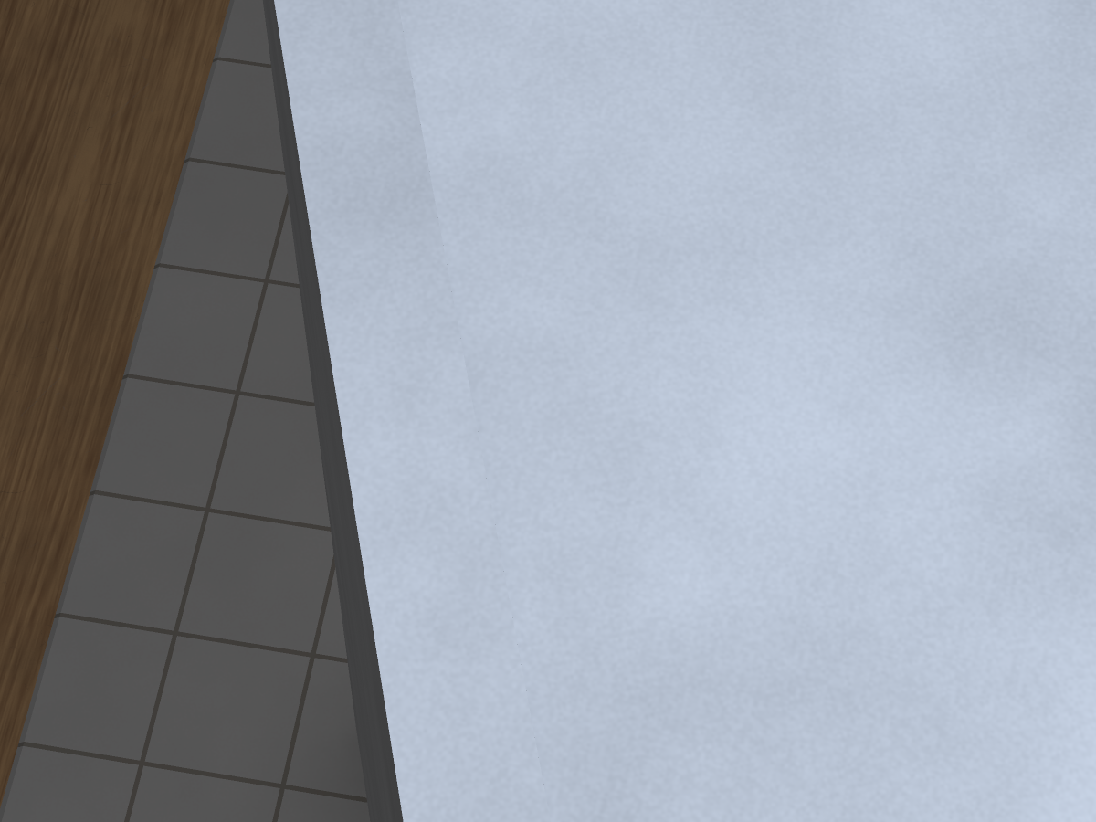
[INFO] front-most of the surface at [607, 28], the surface at [572, 776]: the surface at [572, 776]
[INFO] depth of the surface at [838, 394]: 323 mm
[INFO] farther from lens, the surface at [16, 742] or the surface at [73, 616]: the surface at [16, 742]
[INFO] estimated depth of the surface at [1006, 268]: 332 mm
